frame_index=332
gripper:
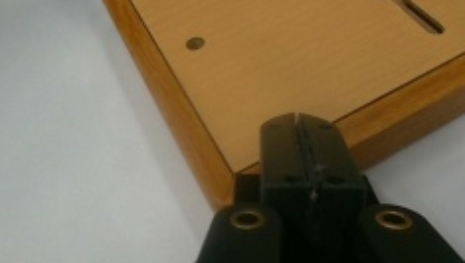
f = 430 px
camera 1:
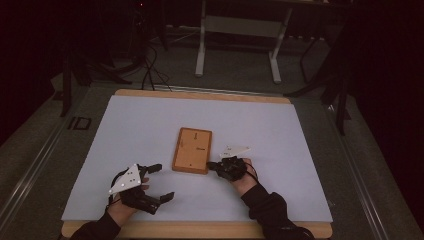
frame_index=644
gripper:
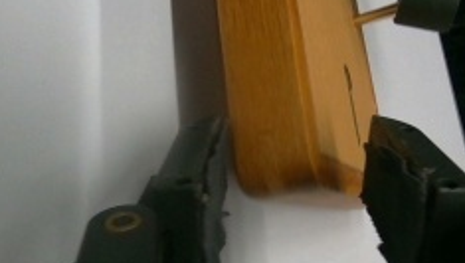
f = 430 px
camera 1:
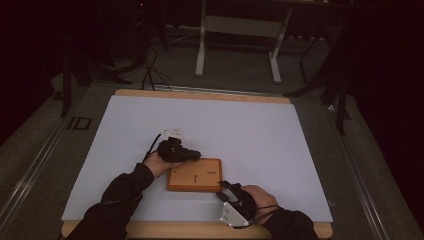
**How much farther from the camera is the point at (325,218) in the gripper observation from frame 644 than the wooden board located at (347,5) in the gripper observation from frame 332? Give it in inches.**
1.5 in

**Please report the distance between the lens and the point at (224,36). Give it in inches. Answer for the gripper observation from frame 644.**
4.1 in

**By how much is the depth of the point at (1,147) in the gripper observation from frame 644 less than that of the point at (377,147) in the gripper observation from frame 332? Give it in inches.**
1.3 in

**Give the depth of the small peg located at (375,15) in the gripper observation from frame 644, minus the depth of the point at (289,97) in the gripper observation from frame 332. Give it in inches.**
3.7 in

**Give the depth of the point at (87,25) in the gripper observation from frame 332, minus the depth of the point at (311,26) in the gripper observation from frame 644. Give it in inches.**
2.9 in

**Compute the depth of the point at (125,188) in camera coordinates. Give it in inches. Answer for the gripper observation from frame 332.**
5.5 in

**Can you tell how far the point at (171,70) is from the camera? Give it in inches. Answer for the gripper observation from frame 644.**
5.2 in

